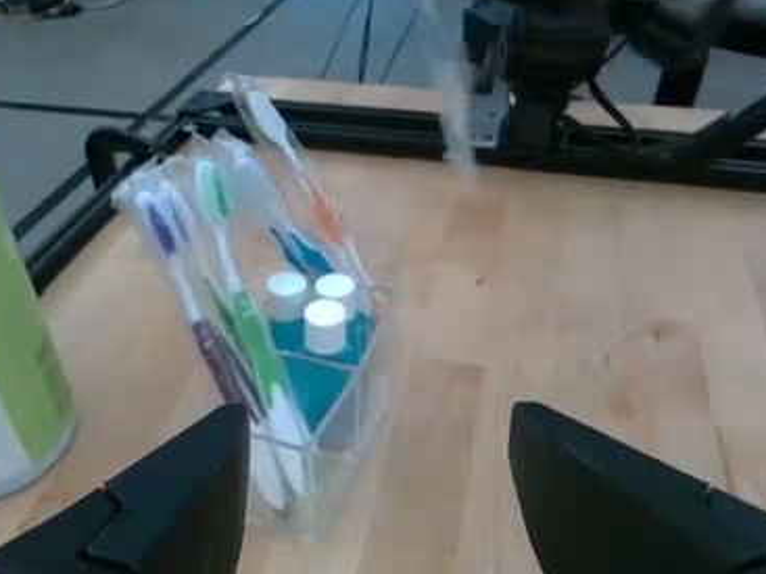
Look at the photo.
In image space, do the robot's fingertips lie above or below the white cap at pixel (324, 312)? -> below
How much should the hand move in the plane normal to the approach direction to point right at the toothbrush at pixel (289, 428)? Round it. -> left 2 centimetres and down 11 centimetres
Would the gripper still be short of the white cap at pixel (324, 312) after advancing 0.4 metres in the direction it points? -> no
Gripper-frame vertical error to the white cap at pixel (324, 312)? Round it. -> down 7 centimetres
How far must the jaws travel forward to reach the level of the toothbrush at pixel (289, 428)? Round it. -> approx. 19 centimetres
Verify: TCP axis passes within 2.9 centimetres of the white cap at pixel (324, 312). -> no
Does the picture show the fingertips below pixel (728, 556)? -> no
